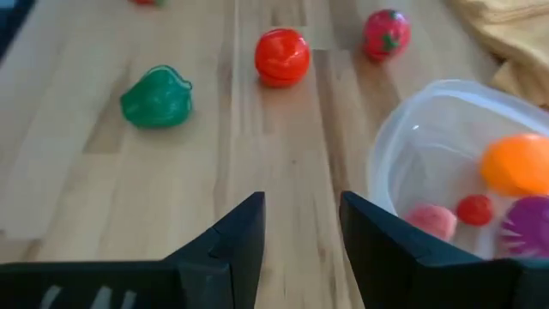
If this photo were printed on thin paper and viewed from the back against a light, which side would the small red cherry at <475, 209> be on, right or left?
left
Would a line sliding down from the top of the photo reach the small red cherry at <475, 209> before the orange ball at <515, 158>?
no
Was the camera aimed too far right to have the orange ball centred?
no
